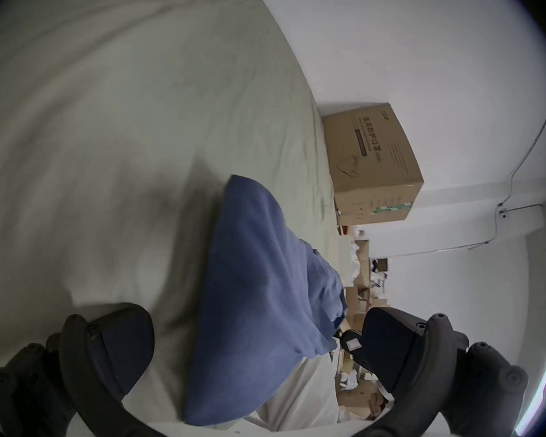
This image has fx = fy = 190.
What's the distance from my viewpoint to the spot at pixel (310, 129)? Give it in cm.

59.2 cm or so.

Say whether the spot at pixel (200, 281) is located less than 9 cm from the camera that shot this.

no

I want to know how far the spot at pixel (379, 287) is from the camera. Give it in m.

I'd say 2.844 m.

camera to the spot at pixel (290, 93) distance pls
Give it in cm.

The spot at pixel (290, 93) sits about 42.8 cm away.

